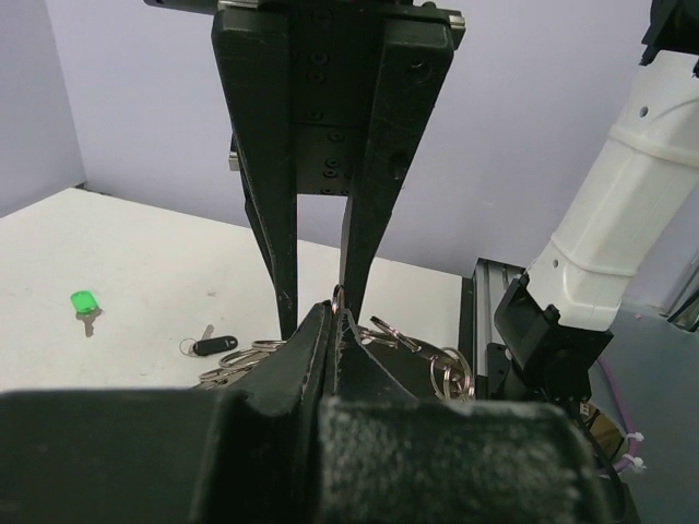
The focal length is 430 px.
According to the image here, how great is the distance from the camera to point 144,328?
0.489 meters

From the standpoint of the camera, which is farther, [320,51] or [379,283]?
[379,283]

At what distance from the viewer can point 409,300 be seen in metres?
0.590

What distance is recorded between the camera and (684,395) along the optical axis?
0.495 m

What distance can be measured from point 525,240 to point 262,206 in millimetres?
592

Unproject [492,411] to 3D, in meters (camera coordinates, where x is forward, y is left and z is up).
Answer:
(0.033, -0.011, -0.011)

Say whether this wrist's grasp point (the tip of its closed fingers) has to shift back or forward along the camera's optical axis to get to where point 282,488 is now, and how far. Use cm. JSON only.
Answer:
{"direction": "back", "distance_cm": 9.3}

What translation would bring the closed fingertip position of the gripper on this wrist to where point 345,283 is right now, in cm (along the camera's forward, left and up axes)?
(2.1, -0.4, 1.1)

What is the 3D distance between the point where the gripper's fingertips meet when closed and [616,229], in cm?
25.0

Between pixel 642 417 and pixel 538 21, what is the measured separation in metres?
0.472

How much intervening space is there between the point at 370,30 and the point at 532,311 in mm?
293

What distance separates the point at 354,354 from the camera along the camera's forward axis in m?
0.099

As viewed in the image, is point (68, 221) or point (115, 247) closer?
point (115, 247)

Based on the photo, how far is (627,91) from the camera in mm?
526

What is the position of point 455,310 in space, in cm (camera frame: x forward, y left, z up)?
(58.4, -14.8, -5.9)

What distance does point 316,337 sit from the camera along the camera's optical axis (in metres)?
0.110

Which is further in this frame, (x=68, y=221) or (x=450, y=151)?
(x=68, y=221)

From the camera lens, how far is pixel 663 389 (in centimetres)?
50.0

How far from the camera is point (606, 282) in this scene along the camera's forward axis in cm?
32.0

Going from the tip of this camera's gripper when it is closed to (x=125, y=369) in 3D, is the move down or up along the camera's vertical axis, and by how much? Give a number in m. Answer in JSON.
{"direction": "down", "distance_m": 0.088}

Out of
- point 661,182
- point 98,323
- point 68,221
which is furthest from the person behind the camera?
point 68,221

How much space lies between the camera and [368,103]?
5.69 inches

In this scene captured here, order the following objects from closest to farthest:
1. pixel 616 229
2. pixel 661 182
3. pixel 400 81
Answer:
pixel 400 81
pixel 661 182
pixel 616 229

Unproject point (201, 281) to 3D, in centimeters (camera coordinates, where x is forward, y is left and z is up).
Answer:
(57.4, 19.5, -1.9)

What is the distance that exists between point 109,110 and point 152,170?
0.117 meters

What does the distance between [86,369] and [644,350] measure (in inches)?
26.11

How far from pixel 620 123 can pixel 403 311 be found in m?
0.337
